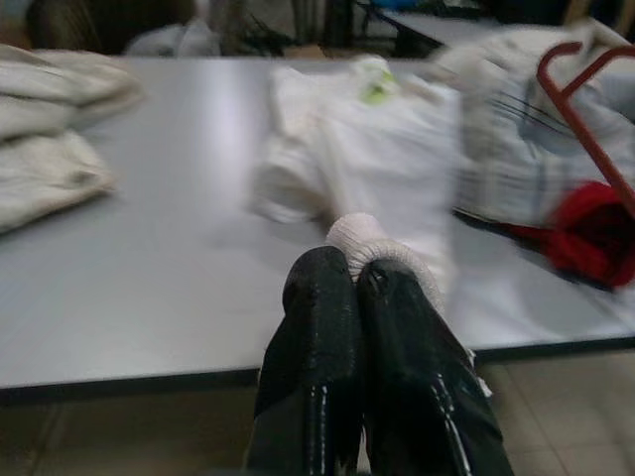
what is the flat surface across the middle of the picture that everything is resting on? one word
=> table
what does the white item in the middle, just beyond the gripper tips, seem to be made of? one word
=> fabric
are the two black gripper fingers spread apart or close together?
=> close together
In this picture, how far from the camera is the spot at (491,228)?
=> 0.327 metres from the camera.
